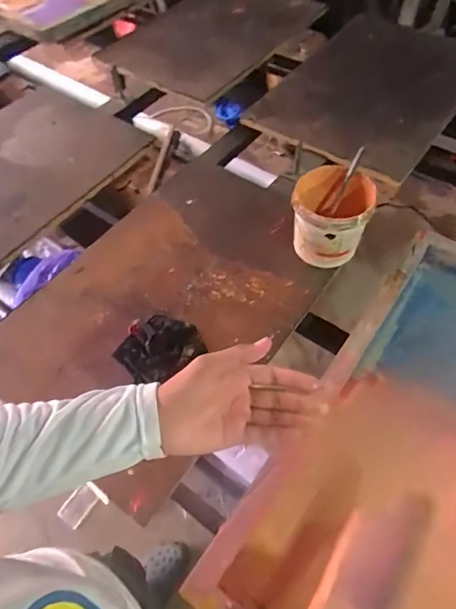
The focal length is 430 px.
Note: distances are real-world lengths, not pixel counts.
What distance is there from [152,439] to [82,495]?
1200 mm

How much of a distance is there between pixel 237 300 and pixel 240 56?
1136 millimetres

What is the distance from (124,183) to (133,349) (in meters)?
1.887

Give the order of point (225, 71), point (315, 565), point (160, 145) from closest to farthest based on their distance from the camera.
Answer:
point (315, 565) < point (225, 71) < point (160, 145)

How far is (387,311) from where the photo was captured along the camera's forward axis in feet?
2.230

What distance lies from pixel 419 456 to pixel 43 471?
48.3cm

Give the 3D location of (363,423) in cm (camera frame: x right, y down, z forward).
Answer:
(19.5, 17.0, 62.2)

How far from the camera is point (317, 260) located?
755mm

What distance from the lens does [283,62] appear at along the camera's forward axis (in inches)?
77.93

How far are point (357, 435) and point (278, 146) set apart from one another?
224.6 centimetres

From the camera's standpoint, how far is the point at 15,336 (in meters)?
0.705

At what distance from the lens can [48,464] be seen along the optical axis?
14.47 inches

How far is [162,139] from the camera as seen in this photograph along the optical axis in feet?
7.847

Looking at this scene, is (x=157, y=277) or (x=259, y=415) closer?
(x=259, y=415)

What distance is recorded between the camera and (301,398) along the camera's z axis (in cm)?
42.1

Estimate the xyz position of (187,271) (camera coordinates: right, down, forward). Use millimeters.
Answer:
(-73, -60, 781)

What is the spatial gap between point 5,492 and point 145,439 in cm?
11.9

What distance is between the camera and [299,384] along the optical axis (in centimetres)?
42.0

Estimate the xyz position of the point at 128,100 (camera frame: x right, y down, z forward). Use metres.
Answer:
(-0.262, -0.535, 1.136)

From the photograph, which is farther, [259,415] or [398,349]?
[398,349]

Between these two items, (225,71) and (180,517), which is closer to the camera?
(180,517)

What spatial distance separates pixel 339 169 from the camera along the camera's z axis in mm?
737

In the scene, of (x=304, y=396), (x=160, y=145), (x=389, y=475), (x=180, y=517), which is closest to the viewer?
(x=304, y=396)
